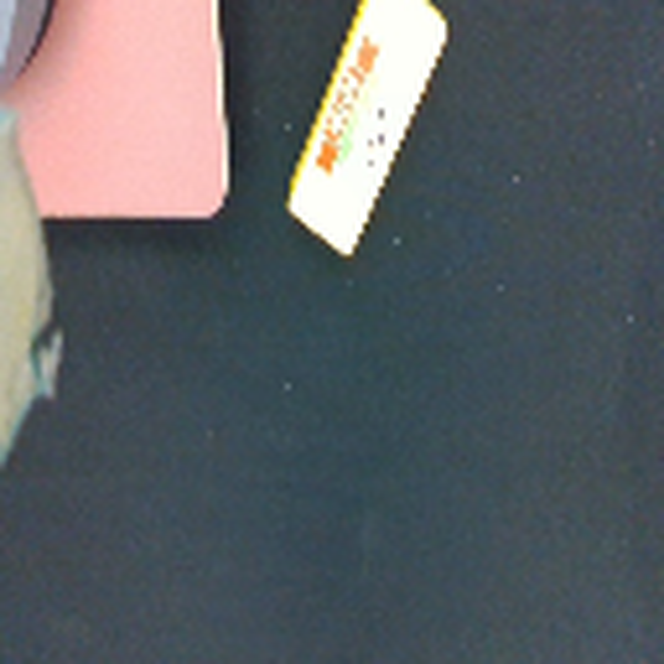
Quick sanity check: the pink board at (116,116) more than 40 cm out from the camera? no
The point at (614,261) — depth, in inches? Roughly 12.2 in from the viewpoint.
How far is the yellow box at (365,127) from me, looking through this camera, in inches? 10.6 in, roughly.
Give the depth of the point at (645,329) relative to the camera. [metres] 0.321 m.
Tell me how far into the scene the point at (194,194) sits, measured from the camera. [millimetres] Estimated at 256 mm.
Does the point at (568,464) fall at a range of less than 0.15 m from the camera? no
